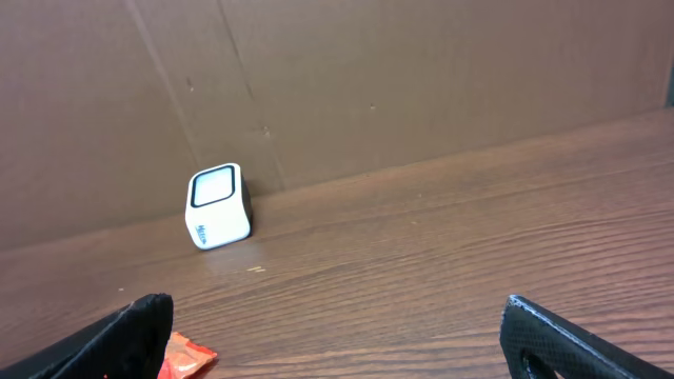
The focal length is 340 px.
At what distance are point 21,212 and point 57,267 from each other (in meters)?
0.22

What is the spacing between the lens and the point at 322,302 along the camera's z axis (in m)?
0.37

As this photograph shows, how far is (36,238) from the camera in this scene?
0.75m

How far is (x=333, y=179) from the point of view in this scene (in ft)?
2.13

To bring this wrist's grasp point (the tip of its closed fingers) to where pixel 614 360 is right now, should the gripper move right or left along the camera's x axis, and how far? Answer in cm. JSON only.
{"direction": "right", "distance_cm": 5.0}

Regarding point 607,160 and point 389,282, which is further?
point 607,160

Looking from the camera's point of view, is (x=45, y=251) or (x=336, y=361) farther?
(x=45, y=251)

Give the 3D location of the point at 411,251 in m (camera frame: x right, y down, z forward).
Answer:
(0.092, 0.075, 0.405)

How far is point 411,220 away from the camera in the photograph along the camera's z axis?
1.516 feet

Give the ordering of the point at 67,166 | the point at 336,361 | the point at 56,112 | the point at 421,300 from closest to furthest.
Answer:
the point at 336,361, the point at 421,300, the point at 56,112, the point at 67,166

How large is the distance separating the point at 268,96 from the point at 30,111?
45.0 cm

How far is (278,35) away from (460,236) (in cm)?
41.3

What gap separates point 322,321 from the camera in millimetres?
342

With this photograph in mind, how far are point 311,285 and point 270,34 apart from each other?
0.40 meters

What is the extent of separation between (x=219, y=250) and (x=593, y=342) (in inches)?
20.23

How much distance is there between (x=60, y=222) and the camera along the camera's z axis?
0.73 m

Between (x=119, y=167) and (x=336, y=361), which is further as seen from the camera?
(x=119, y=167)

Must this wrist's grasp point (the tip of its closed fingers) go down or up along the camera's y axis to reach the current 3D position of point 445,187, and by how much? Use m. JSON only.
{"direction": "up", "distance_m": 0.035}

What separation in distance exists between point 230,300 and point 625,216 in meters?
0.45

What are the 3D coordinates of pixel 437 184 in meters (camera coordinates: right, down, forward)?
(0.161, -0.005, 0.531)

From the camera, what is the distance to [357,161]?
0.63 m

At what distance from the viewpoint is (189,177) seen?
667 millimetres

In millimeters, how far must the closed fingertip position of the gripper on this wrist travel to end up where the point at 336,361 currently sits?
233

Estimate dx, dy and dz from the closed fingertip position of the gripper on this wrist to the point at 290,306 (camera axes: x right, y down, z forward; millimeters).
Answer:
(-48, 95, 277)

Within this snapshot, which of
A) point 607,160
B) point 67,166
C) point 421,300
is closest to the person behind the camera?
point 421,300

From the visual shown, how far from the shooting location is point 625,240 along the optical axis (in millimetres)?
335

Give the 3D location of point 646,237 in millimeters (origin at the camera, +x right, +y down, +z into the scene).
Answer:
(306, 48, 332)
